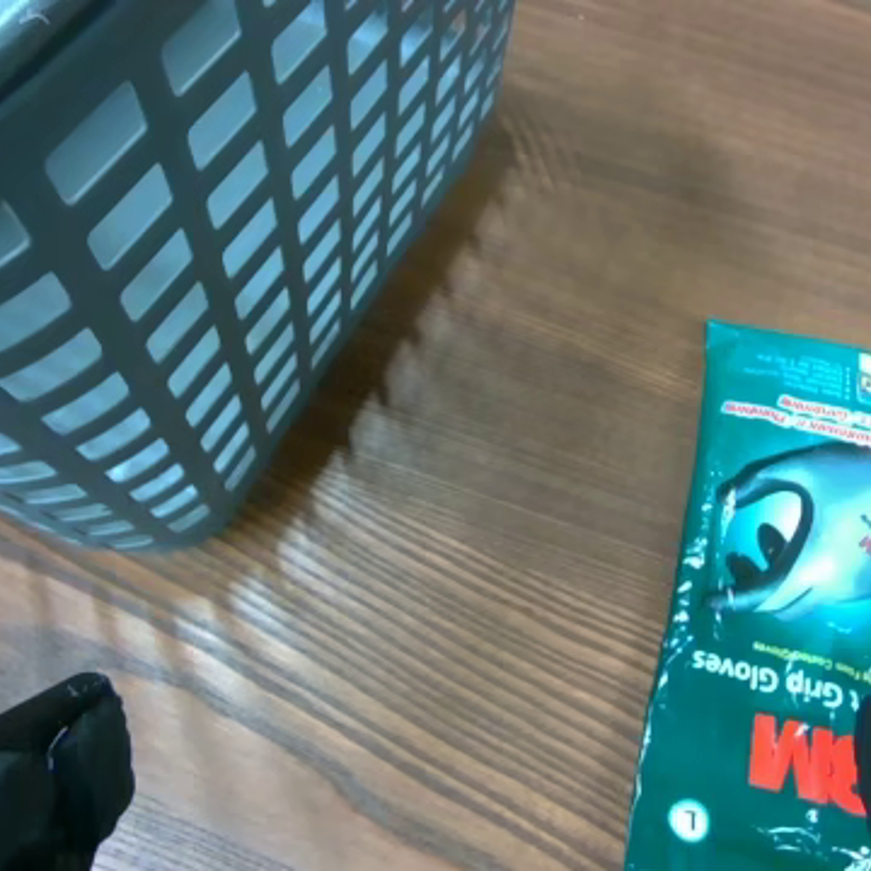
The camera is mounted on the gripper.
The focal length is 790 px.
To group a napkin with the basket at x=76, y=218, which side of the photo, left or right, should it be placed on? left
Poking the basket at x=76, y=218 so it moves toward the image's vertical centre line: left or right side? left
